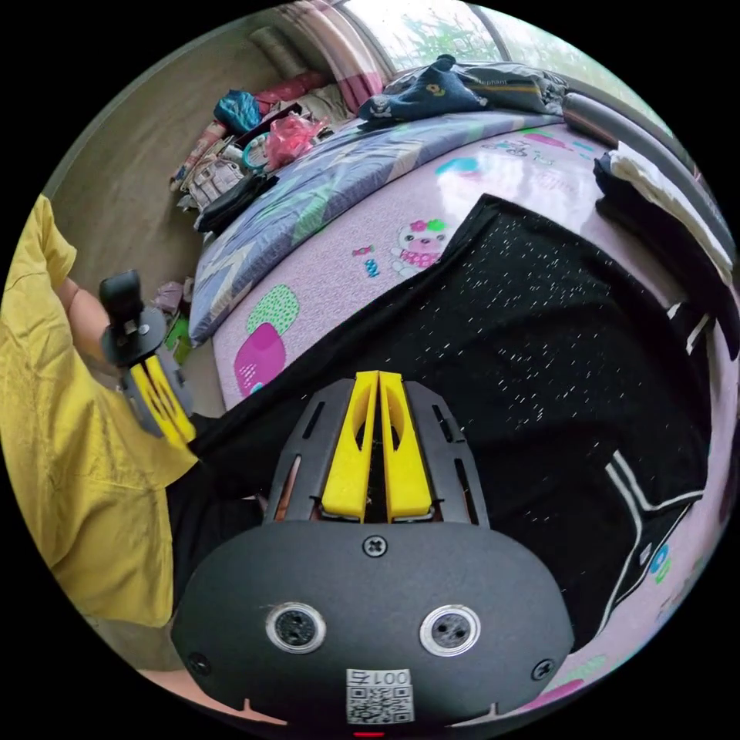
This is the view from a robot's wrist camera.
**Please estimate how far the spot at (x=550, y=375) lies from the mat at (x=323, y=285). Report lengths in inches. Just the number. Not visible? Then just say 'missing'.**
13.1

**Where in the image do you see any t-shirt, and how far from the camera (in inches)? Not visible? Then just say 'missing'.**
(x=539, y=347), 7.0 in

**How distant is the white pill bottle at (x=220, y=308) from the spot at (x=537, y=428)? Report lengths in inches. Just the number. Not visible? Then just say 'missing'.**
missing

